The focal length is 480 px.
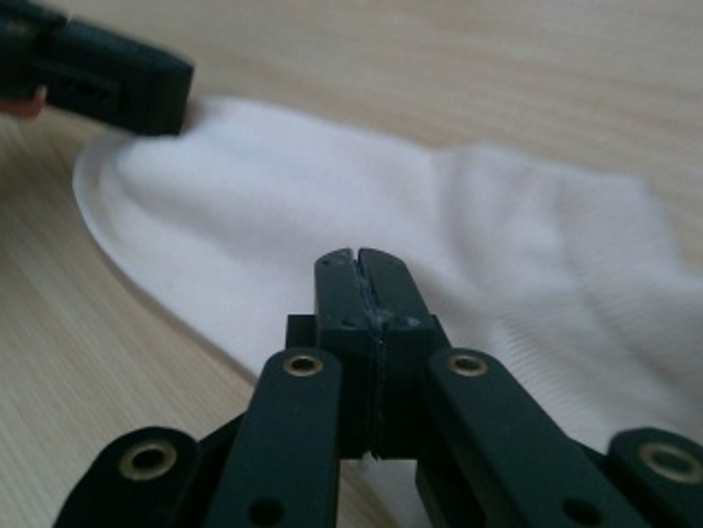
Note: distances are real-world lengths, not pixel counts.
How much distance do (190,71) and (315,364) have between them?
0.400 feet

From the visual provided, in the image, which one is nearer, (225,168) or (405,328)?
(405,328)

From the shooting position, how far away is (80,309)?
0.153 metres

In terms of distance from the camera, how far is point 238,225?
14.2cm

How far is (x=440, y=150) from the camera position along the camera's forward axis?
0.155 m

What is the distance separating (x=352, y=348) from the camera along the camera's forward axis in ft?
0.247

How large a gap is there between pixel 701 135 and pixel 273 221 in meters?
0.122

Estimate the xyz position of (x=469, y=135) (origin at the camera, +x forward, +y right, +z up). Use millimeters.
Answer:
(157, 38, 41)

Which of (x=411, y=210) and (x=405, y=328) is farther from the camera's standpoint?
(x=411, y=210)

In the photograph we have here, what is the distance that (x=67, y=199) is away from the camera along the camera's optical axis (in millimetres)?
185

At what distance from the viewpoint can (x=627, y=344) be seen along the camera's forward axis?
11.3 centimetres

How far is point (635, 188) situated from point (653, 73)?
46 millimetres

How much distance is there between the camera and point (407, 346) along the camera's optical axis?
0.075m

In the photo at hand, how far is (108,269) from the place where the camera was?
160mm

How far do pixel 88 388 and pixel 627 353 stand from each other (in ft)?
0.470

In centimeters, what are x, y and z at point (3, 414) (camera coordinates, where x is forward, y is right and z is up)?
(13.7, -10.6, -4.6)

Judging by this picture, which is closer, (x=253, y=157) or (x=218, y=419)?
(x=218, y=419)

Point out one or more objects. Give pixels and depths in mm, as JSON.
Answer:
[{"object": "sock", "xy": [403, 210], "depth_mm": 135}]
